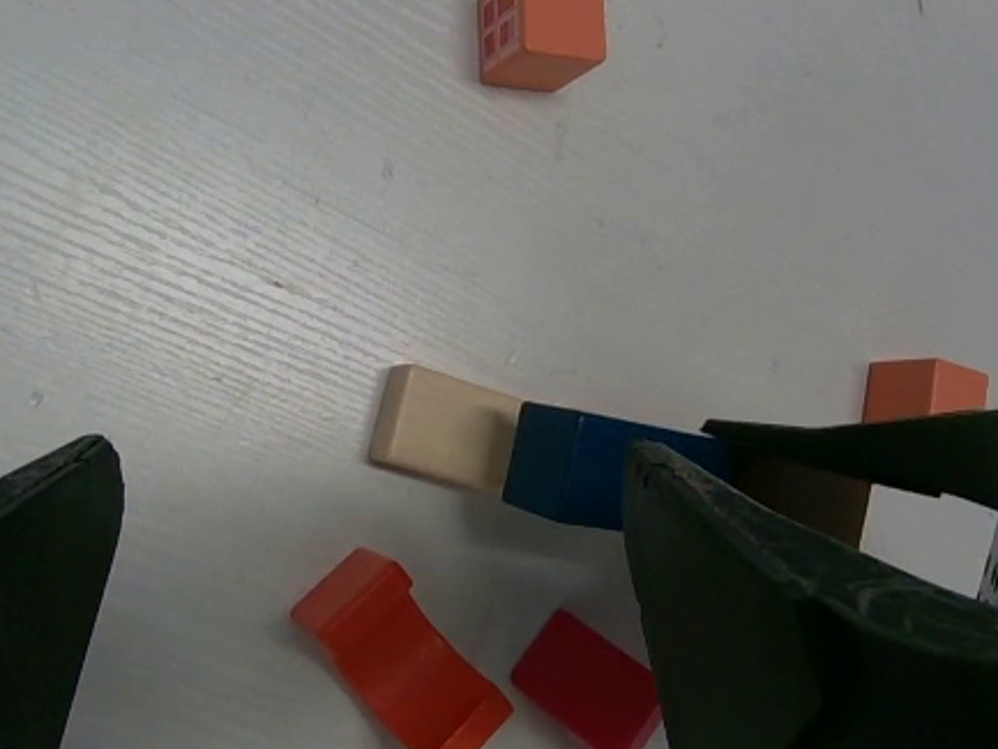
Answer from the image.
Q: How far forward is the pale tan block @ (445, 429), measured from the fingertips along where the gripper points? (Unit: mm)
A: 75 mm along the approach axis.
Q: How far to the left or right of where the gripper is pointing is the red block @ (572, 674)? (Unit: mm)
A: 60 mm to the right or so.
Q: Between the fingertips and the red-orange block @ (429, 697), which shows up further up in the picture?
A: In the picture, the fingertips appear further up.
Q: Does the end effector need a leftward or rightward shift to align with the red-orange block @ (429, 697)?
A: Hmm, right.
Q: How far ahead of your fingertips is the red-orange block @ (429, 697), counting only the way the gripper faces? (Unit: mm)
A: 8 mm ahead.
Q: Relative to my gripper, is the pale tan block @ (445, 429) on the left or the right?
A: Easy: right.
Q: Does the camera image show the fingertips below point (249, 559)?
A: No.
